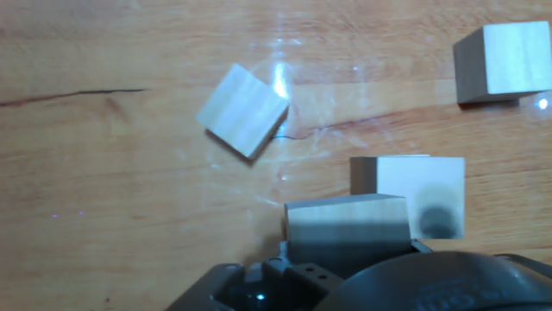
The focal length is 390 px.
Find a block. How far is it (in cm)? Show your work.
Pixel: (240, 113)
Edges: (223, 139), (264, 83)
Size in pixels = √((264 − 223)² + (139 − 83)²) = 69 px
True size ≈ 5.9 cm
Depth = focal length × true size / size in pixels = 390 × 5.9 / 69 = 33.3 cm
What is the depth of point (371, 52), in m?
0.40
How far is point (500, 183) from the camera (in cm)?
39.5
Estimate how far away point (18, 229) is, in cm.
38.9
